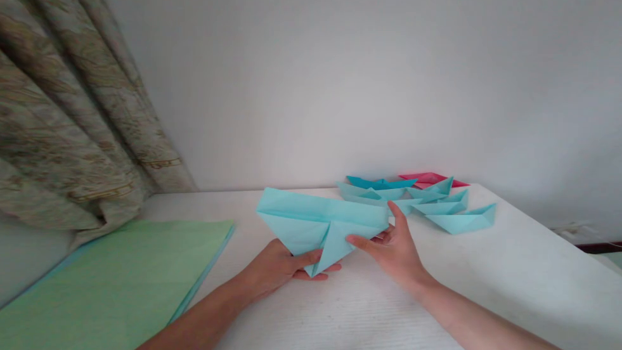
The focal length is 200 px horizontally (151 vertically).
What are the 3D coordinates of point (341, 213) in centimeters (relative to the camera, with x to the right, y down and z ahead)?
(4.8, 7.9, 30.2)

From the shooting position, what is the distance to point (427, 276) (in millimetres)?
232

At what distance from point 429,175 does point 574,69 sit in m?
0.892

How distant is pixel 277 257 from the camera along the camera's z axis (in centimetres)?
26.4

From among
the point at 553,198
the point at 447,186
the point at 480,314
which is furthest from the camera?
the point at 553,198

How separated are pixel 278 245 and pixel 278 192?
0.101 m

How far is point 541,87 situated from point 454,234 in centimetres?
91.7

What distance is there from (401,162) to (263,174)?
0.482 m

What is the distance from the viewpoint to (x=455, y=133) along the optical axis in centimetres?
64.7

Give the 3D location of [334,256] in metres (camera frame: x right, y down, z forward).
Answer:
(0.034, 0.156, 0.280)

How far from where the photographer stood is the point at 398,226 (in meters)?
0.283

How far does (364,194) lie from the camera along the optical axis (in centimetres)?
45.8

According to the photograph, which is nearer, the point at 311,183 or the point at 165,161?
the point at 165,161

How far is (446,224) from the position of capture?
356 millimetres

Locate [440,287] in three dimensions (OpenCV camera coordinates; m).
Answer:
(0.159, 0.184, 0.219)

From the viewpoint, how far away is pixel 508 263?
0.938 ft

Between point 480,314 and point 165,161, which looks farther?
point 165,161

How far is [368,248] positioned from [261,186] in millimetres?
519

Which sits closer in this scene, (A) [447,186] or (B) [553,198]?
(A) [447,186]

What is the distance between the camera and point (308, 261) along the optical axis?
0.894 ft

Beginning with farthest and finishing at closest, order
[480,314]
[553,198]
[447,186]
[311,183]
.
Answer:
1. [553,198]
2. [311,183]
3. [447,186]
4. [480,314]

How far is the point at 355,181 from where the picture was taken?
20.67 inches

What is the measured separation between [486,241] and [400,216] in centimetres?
21.8
